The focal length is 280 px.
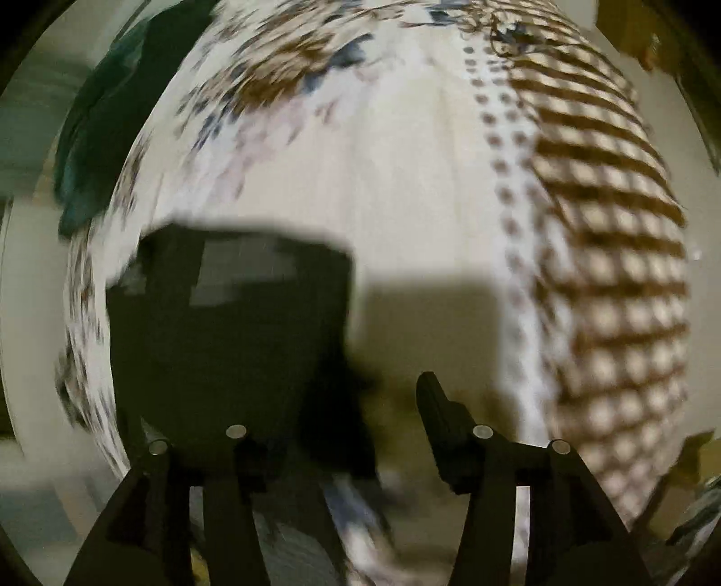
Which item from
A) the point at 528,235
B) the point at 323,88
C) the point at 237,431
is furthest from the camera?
the point at 323,88

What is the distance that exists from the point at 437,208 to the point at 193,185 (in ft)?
0.880

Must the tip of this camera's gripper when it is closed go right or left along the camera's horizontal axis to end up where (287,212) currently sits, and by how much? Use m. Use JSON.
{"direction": "left", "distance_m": 0.053}

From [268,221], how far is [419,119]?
0.447 feet

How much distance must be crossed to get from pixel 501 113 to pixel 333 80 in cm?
14.4

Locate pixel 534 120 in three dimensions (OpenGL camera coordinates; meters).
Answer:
(0.119, 0.124, -0.126)

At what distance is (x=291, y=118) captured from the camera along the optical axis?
0.649 ft

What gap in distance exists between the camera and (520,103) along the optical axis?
0.422 ft

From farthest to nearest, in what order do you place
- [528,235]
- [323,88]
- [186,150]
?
[186,150] > [323,88] > [528,235]

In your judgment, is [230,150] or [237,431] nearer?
[237,431]

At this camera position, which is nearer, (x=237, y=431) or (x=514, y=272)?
(x=237, y=431)

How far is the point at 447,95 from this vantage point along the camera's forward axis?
149 mm

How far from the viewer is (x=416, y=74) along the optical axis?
0.157m

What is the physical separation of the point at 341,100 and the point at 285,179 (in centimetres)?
8.2

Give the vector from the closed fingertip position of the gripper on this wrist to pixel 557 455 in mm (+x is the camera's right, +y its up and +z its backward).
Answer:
(57, -7, 73)

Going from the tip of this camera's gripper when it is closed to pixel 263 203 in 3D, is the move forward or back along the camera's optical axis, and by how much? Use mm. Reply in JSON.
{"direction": "forward", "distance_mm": 76}

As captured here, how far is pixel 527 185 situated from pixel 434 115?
0.080m

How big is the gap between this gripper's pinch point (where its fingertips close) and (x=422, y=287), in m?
0.066

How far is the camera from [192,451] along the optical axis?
0.063 m

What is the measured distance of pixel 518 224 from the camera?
0.134 meters

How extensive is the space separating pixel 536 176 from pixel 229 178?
10.00 inches

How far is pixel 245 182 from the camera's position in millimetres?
215

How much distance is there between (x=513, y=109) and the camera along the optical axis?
13.1 cm

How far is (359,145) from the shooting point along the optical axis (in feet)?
0.573

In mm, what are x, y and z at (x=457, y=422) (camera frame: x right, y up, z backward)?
(31, -36, -78)

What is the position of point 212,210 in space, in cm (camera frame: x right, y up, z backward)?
(-14.1, 9.3, -23.5)
